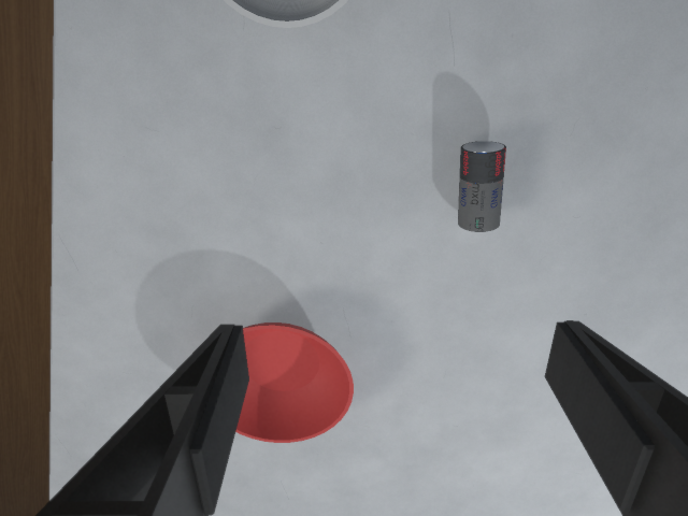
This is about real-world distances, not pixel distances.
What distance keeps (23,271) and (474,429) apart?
1.49 metres

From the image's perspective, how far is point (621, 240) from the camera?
323 millimetres

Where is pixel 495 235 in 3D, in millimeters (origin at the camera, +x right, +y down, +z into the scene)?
(102, -15, 323)

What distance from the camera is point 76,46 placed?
0.885 ft

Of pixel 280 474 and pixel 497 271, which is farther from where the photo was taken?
pixel 280 474

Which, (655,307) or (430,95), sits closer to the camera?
(430,95)

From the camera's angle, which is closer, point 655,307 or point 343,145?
point 343,145

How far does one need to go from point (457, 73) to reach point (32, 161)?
135.3 cm

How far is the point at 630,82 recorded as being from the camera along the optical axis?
276 millimetres

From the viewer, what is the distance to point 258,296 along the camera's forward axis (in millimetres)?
348

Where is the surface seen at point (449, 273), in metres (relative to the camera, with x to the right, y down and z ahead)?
(0.075, 0.011, 0.337)

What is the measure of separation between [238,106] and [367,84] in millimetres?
78

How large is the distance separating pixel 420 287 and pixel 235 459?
0.784 ft

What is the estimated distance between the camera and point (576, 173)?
30.2 cm

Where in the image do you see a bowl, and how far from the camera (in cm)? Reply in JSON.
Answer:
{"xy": [292, 384], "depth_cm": 38.2}

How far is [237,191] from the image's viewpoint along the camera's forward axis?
310 mm

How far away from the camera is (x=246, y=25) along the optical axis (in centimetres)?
26.4

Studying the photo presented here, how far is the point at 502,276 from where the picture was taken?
13.30 inches

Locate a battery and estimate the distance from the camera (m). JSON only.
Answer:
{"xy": [481, 185], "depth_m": 0.279}
